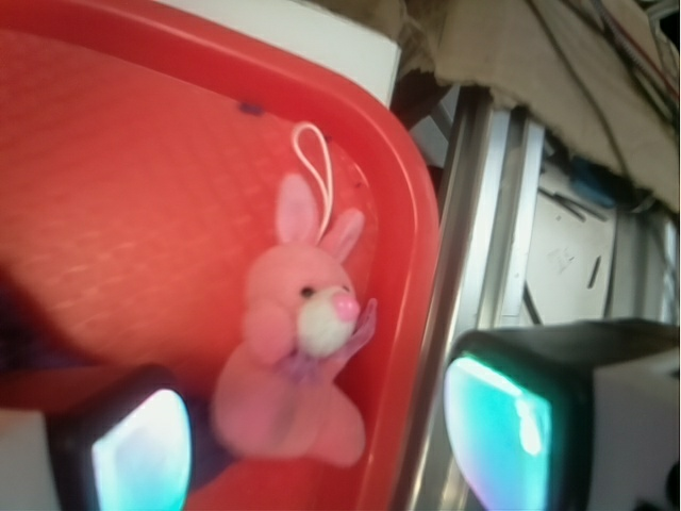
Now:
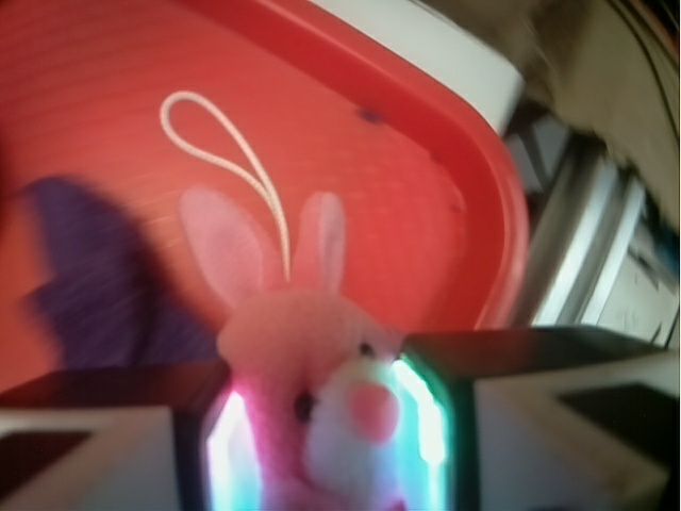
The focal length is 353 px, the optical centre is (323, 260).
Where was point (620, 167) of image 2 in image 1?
[511, 110]
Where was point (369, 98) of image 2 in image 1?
[245, 90]
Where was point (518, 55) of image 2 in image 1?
[396, 31]
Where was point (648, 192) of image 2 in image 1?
[547, 128]
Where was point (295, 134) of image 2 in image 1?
[175, 140]
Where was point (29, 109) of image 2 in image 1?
out of view
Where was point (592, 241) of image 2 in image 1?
[499, 188]
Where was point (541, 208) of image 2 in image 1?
[445, 168]
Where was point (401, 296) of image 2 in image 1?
hidden
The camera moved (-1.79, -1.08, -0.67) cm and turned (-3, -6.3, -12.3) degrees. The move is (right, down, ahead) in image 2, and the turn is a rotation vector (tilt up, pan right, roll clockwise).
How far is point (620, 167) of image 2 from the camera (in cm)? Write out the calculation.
Match in image 1: (511, 110)
Lens distortion: too large to triangulate
Estimated depth ≈ 13.9 cm
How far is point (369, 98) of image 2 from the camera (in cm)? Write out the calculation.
Match in image 1: (245, 90)
Lens distortion: small
Corrected for the turn = (245, 90) rotated by (3, 6.3, 12.3) degrees = (323, 60)
Shift in x = 323 - 369 = -46 px
Pixels from centre = 323 - 323 = 0 px
Depth = (focal length * move right - pixels from centre * move ahead) / shift = (353 * (-1.79) - 0 * (-0.67)) / (-46) = (-631.87 - 0) / (-46) = -631.87 / (-46) = 13.7 cm
